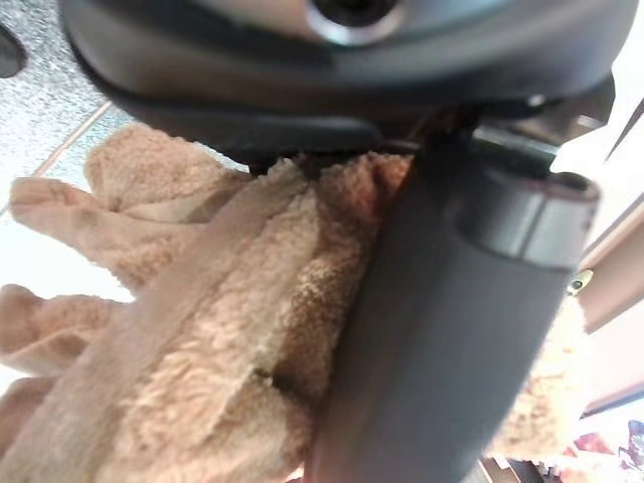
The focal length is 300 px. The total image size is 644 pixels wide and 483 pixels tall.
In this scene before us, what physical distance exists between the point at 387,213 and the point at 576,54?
0.128 feet

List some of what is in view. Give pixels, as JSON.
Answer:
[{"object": "fuzzy cloth", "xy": [191, 331]}]

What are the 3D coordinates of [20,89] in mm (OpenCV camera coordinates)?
(-476, -248, 443)

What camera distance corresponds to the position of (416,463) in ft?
0.215

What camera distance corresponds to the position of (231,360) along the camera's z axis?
0.206ft

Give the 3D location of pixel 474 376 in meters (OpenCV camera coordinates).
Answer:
(0.026, 0.023, 0.058)

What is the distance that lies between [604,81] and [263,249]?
0.226 ft

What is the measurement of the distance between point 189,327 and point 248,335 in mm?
12

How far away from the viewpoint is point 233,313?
64 millimetres

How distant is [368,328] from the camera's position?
0.066 m

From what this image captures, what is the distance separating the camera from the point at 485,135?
5.1 centimetres

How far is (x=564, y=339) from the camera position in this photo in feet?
0.242

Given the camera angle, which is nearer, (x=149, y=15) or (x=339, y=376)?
(x=149, y=15)

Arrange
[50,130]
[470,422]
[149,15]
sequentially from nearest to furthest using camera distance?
[149,15], [470,422], [50,130]

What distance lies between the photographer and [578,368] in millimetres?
76

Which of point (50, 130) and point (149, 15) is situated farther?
point (50, 130)

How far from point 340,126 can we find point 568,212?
0.041m

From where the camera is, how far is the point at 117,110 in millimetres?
509
